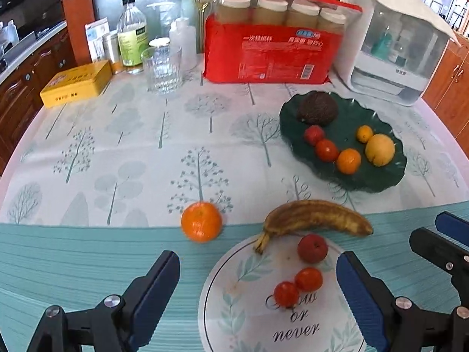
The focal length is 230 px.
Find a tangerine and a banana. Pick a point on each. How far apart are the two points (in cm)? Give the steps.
Tangerine: at (200, 219), depth ≈ 24.4 cm
Banana: at (297, 215), depth ≈ 26.5 cm
Gap across the image ≈ 10.7 cm
Depth gap = 26.5 - 24.4 = 2.1 cm
Distance = sqrt(gap across the image^2 + depth gap^2) = sqrt(10.7^2 + 2.1^2) = 10.9 cm
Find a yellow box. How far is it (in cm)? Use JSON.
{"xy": [83, 82], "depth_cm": 36.7}
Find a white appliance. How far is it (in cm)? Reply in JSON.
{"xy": [390, 53], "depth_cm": 41.7}
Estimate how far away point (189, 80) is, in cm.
45.5
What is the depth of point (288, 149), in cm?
36.4
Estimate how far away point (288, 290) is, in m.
0.223
